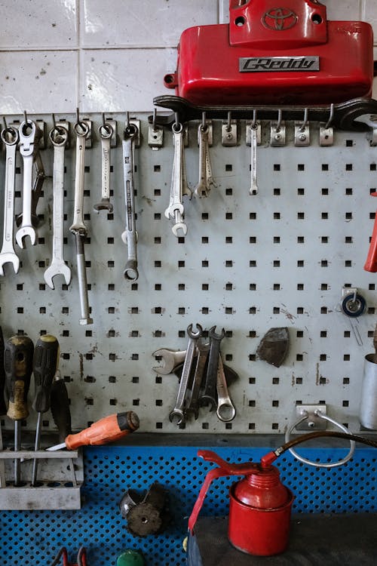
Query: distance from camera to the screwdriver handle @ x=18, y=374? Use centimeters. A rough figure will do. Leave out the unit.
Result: 92
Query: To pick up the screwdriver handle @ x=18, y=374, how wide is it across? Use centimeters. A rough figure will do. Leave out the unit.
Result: 4
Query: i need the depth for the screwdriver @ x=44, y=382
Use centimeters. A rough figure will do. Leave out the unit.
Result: 92
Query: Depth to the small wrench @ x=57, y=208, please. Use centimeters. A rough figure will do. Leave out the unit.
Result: 94
